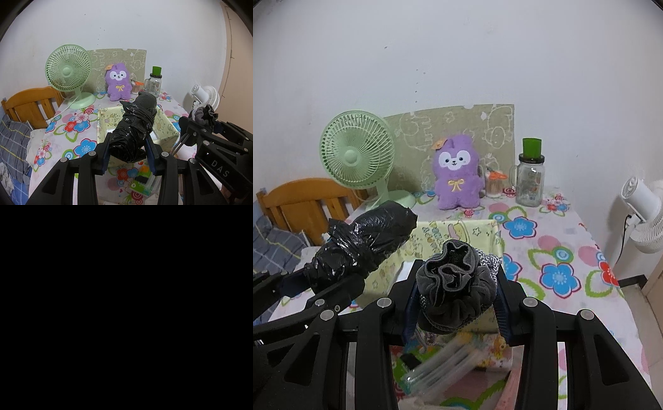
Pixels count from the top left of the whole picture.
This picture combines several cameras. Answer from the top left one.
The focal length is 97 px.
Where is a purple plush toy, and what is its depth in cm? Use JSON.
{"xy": [118, 83], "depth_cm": 50.4}
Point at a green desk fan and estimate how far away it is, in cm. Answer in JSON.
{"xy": [69, 74], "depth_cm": 31.9}
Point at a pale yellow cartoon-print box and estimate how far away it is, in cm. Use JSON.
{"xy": [164, 126], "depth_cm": 27.1}
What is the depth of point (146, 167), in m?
0.214
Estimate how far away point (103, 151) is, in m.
0.080
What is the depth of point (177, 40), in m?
0.501
